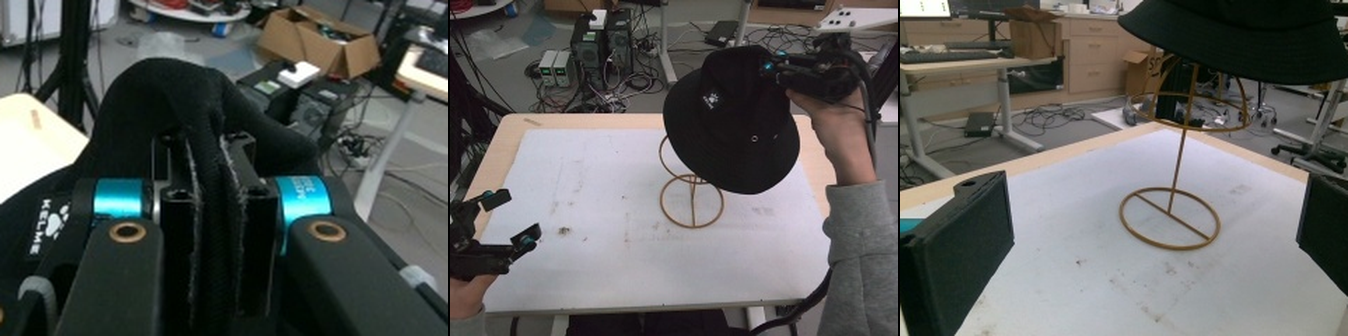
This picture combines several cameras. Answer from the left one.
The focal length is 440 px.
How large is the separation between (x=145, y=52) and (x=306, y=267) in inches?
102.33

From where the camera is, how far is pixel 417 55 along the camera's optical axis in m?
1.487

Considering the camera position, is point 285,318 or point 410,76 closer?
point 285,318

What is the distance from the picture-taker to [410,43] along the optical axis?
1578 millimetres

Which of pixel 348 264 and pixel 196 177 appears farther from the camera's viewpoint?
pixel 196 177

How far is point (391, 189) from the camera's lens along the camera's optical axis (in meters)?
2.058

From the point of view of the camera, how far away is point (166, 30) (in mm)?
2898

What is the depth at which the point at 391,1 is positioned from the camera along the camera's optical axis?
9.004ft

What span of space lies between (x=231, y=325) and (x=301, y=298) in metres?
0.021

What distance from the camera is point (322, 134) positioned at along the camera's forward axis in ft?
6.239

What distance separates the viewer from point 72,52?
4.881ft

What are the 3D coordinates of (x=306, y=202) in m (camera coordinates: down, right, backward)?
(0.006, 0.015, -0.086)

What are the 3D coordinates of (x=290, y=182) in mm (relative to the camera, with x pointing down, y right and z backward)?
(3, 13, -90)

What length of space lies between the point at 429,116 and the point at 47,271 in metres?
1.911

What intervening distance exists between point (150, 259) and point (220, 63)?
2694mm

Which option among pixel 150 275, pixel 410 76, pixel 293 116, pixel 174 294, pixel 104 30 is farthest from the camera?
pixel 104 30

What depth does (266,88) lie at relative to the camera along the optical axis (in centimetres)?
171.5

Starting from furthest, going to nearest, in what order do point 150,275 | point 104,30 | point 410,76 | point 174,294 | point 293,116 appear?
point 104,30 → point 293,116 → point 410,76 → point 174,294 → point 150,275

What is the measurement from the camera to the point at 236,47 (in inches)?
115.26

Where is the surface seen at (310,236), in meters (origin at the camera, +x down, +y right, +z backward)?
(0.011, 0.013, -0.072)

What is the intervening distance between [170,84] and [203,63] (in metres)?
2.575

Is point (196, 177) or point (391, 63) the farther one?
point (391, 63)

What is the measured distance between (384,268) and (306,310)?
13 millimetres
